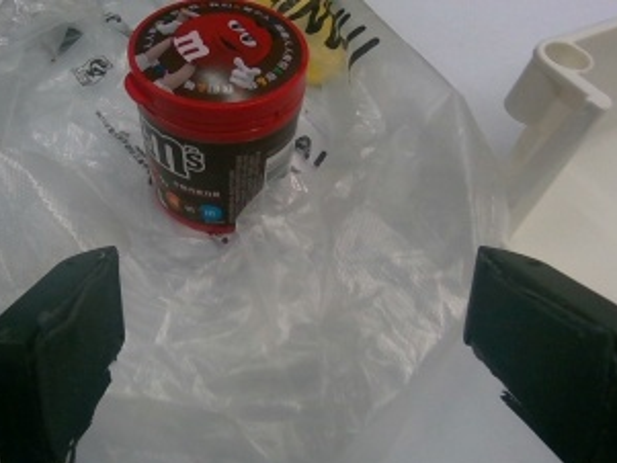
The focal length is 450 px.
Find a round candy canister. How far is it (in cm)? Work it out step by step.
Pixel: (218, 52)
Opposite edges: (140, 113), (296, 120)
Size in the image = √((296 − 140)² + (120 − 113)²) = 156 px
True size ≈ 5.5 cm
Distance from the camera = focal length × true size ÷ size in the image = 450 × 5.5 ÷ 156 = 15.9 cm
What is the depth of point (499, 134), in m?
0.250
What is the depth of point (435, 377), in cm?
17.3
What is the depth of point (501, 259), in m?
0.087
